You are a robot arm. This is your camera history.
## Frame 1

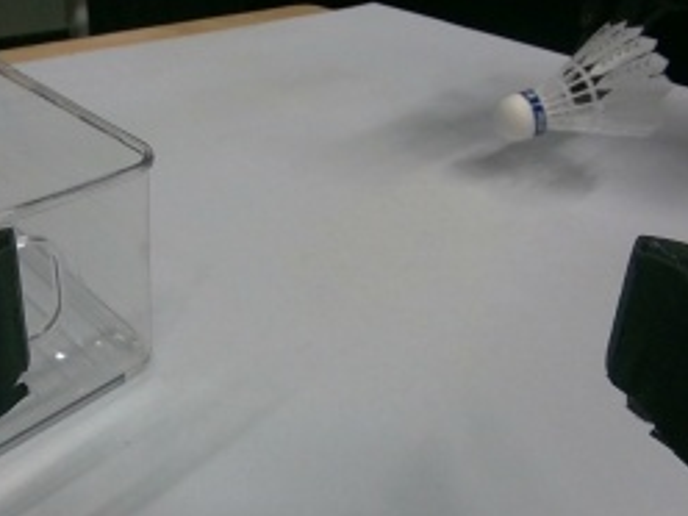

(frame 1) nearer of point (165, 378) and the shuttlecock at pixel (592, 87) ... Point (165, 378).
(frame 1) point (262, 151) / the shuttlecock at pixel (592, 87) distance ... 7.2 in.
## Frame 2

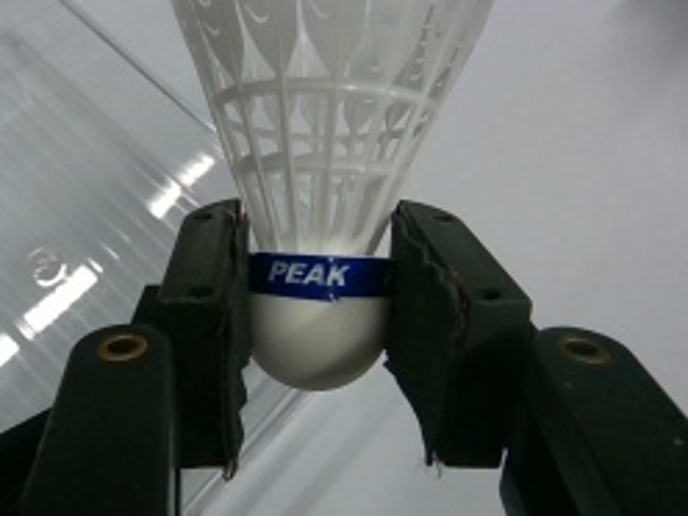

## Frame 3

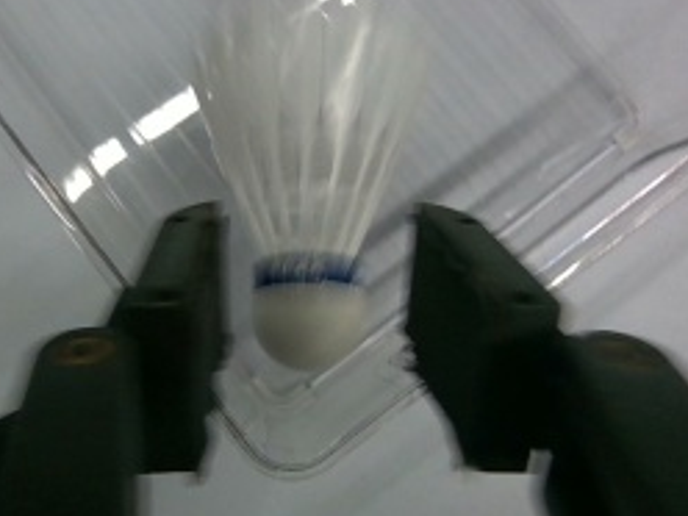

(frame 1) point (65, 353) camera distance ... 6.4 in.
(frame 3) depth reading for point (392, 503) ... 7.3 in.
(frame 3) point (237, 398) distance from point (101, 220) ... 2.7 in.
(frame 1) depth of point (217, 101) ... 15.9 in.
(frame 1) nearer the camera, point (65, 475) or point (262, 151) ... Point (65, 475).
